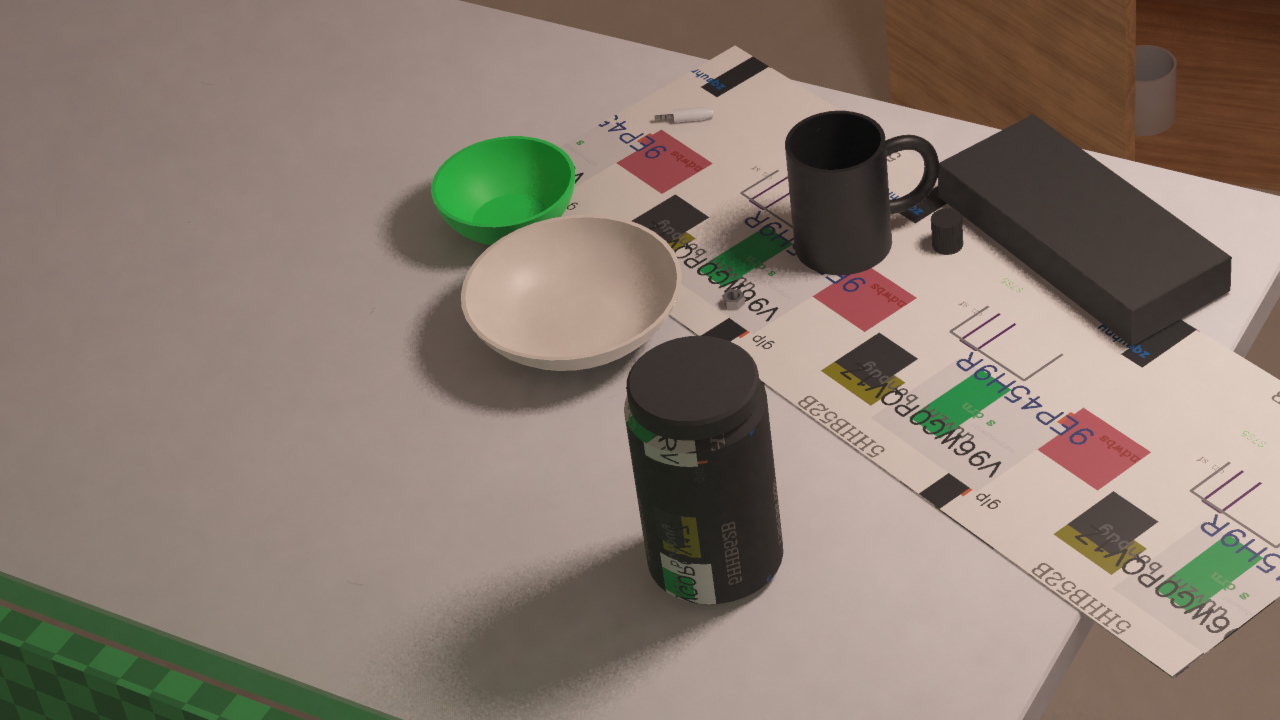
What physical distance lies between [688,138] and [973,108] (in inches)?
45.76

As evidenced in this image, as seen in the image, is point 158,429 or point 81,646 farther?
point 158,429

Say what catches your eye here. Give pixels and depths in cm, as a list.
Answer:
- box [1084,229]: 186.7 cm
- plug [687,114]: 204.2 cm

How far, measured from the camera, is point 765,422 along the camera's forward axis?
1.633 metres

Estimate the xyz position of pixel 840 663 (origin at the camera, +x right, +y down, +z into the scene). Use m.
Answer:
(0.115, 0.175, 1.655)

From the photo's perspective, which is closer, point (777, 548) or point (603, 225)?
point (777, 548)

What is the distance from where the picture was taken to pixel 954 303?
6.145 ft

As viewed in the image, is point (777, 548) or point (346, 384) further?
point (346, 384)

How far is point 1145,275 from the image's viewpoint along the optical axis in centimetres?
182.7

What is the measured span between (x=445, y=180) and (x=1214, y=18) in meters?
1.687

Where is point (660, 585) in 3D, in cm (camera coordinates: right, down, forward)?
(1.2, 13.4, 170.5)

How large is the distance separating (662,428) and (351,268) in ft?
1.415

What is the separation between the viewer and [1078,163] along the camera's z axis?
1.918 meters

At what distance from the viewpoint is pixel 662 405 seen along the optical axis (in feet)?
5.290

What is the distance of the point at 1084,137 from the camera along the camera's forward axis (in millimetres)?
2986

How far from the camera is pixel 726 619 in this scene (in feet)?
5.544

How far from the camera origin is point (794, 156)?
1896mm

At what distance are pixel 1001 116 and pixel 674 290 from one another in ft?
4.302
